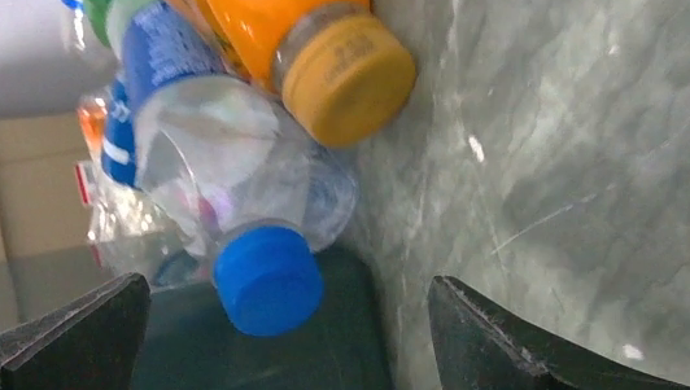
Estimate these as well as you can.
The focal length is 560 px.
distance camera to the point at [26, 29] (meters): 0.539
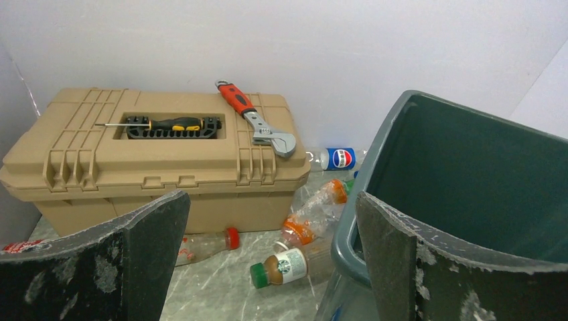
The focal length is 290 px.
distance camera to the point at [283, 51] (meters): 0.607
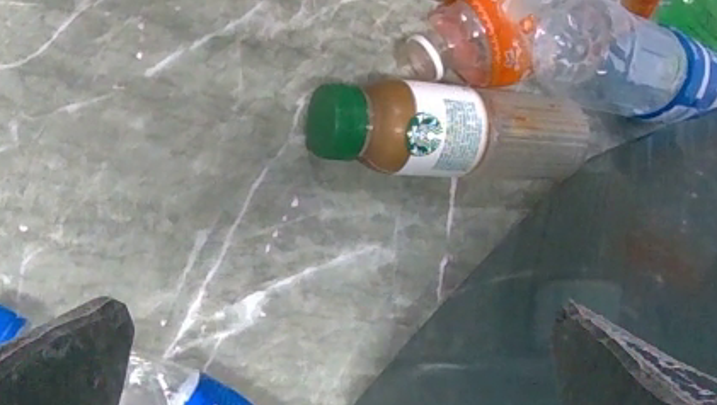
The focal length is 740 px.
distance camera to the point at [230, 111] (meters): 0.397
